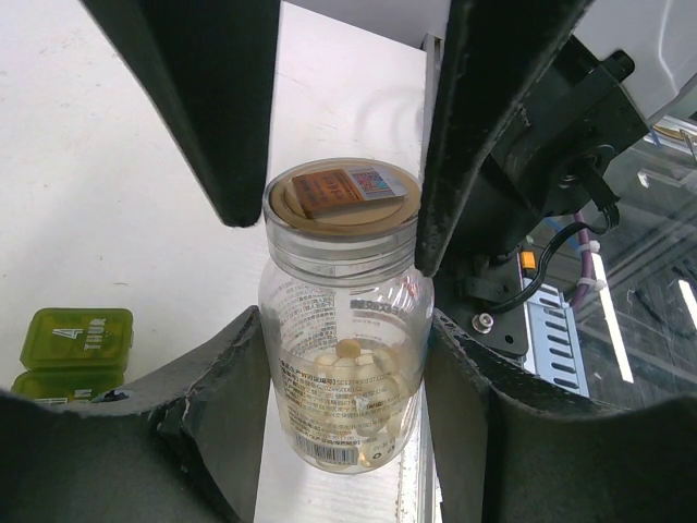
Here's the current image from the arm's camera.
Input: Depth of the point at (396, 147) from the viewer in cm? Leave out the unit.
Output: 36.6
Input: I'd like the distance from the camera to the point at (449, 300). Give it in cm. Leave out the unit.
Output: 28.4
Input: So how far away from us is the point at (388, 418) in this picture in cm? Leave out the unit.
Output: 12.4
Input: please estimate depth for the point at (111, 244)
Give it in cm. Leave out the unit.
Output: 24.2
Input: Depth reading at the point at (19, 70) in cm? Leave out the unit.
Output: 29.7
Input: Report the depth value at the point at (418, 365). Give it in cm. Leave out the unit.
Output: 12.4
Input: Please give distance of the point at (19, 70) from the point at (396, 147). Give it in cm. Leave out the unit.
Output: 28.4
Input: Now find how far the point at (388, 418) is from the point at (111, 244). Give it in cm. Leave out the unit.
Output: 19.7
